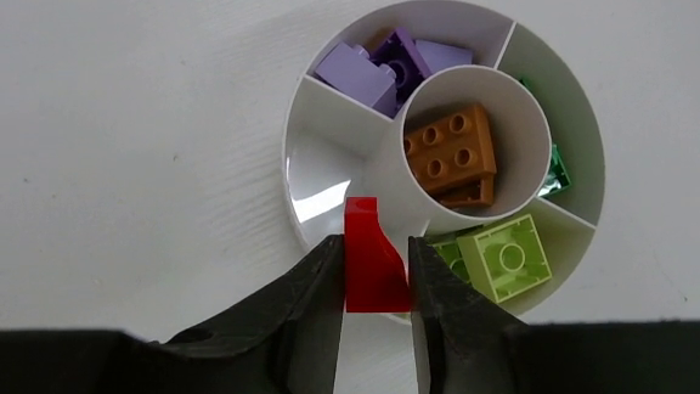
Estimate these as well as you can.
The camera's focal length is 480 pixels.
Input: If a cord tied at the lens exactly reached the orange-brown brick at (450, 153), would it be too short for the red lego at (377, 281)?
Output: no
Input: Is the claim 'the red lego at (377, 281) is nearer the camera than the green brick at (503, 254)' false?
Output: no
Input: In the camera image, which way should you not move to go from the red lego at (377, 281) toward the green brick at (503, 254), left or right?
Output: left
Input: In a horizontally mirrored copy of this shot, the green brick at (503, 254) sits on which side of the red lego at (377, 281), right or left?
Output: left
